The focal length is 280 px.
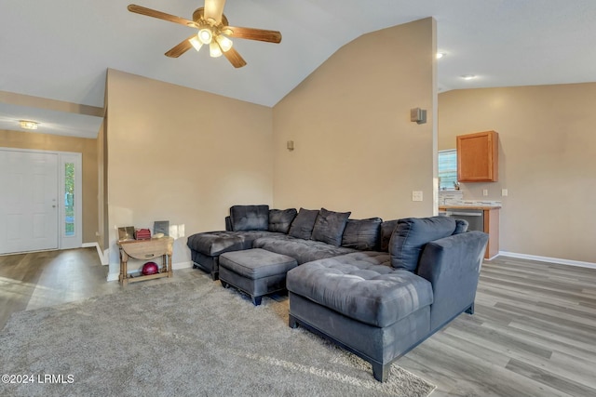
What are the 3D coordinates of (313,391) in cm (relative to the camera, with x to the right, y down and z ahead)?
(9, 114, 163)

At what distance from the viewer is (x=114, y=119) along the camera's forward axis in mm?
3805

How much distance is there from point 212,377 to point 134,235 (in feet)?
8.92

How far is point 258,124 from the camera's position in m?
5.39

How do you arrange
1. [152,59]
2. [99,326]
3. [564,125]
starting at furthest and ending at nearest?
[564,125], [152,59], [99,326]

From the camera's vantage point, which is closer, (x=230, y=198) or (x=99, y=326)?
(x=99, y=326)

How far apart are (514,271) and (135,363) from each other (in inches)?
193

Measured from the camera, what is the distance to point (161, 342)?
7.18ft

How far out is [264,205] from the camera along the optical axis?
16.8ft

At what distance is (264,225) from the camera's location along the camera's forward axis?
487cm

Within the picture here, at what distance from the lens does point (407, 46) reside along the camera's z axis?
344 centimetres

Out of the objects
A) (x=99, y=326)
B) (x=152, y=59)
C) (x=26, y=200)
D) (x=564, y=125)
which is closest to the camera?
(x=99, y=326)

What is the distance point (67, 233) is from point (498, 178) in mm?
8861

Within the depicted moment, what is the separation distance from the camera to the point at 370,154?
393cm

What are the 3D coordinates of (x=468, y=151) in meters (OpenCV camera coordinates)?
(3.27, -0.91, 5.30)

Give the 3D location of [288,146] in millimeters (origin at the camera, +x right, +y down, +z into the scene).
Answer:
(-182, -972, 5168)

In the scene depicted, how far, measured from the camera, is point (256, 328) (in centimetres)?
240

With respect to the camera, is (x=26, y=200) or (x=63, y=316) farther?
(x=26, y=200)

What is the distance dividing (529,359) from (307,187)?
3.54 metres

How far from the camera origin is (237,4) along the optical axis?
320 cm

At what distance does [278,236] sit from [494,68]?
13.3ft

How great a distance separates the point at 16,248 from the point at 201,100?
481 cm

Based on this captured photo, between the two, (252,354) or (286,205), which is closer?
(252,354)
